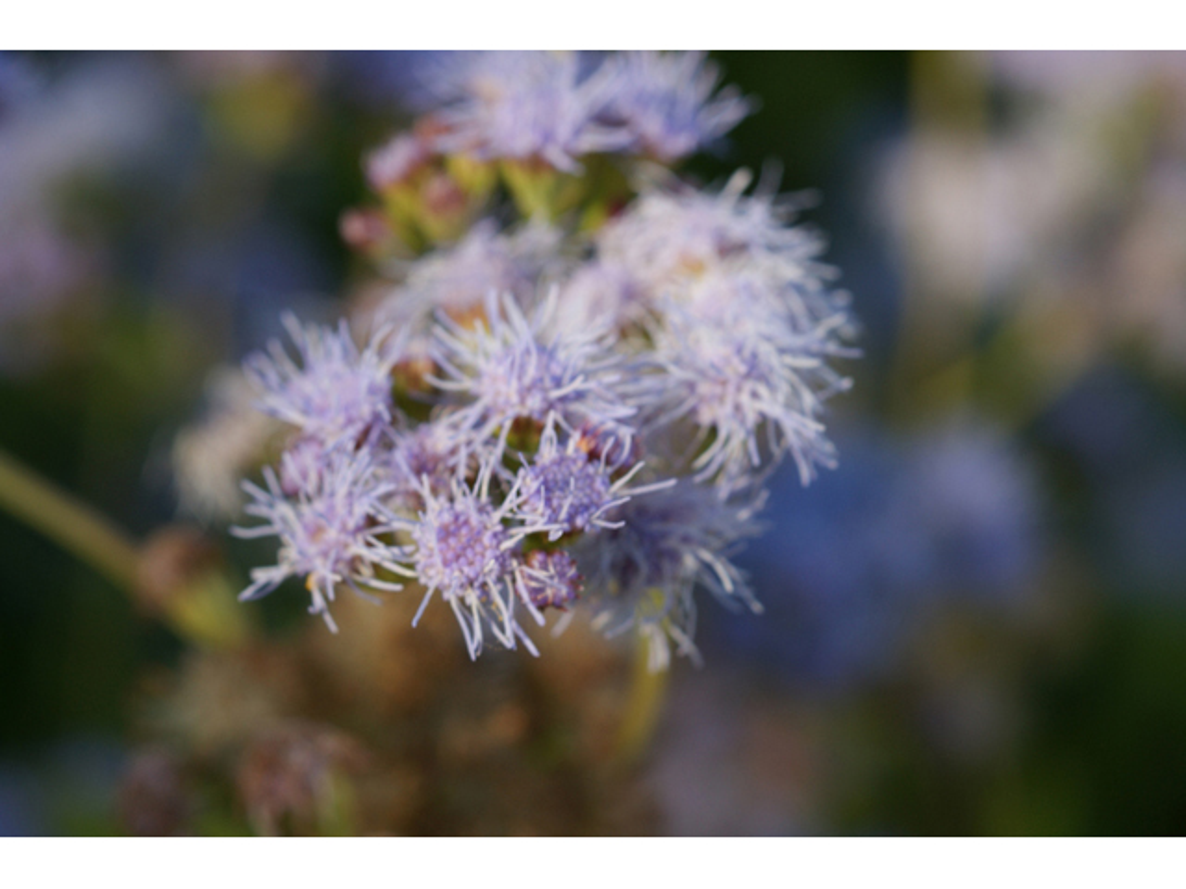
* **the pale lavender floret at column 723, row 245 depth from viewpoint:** 8 centimetres
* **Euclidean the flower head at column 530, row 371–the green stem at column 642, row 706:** 2 centimetres
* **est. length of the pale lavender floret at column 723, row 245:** 1 centimetre
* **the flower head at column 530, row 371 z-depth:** 7 centimetres
